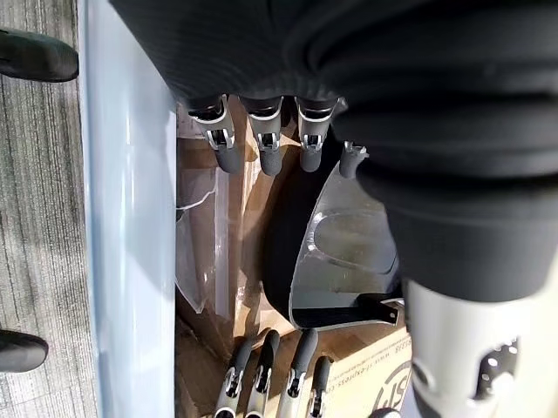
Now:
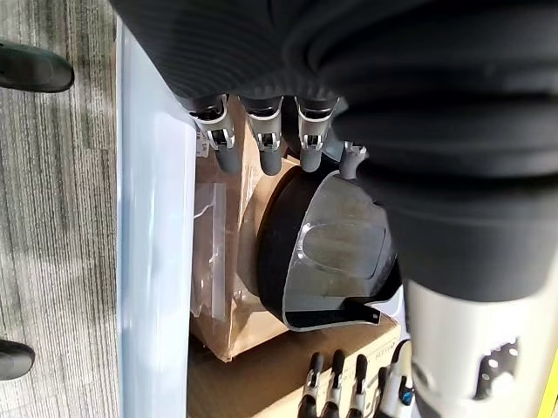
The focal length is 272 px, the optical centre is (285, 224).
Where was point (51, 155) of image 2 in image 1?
[59, 146]
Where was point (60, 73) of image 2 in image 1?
[67, 62]
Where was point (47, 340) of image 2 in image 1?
[60, 332]
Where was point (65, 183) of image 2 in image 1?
[75, 174]
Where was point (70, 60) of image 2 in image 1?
[76, 48]
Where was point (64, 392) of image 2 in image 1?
[78, 384]
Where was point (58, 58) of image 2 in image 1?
[65, 46]
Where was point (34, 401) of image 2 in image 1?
[48, 393]
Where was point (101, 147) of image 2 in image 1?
hidden
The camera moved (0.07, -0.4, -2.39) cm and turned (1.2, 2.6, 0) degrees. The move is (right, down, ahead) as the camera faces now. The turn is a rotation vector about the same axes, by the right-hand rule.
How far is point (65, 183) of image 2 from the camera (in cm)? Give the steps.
Same point in image 1: (75, 174)
Lens distortion: small
Corrected for the turn = (75, 174) rotated by (-1.2, -2.6, 0) degrees = (55, 178)
Parallax in x = 55 - 65 = -10 px
Pixels from centre = 55 - 285 = -230 px
Depth = (focal length × move right - pixels from centre × move ahead) / parallax = (272 × 0.07 - (-230) × (-2.39)) / (-10) = (19.04 - 549.7) / (-10) = -530.66 / (-10) = 53.1 cm
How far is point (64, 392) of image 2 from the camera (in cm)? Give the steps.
Same point in image 1: (78, 384)
Lens distortion: small
Corrected for the turn = (78, 384) rotated by (-1.2, -2.6, 0) degrees = (55, 398)
Parallax in x = 55 - 64 = -9 px, too small to triangulate
Depth ≈ 59.5 cm
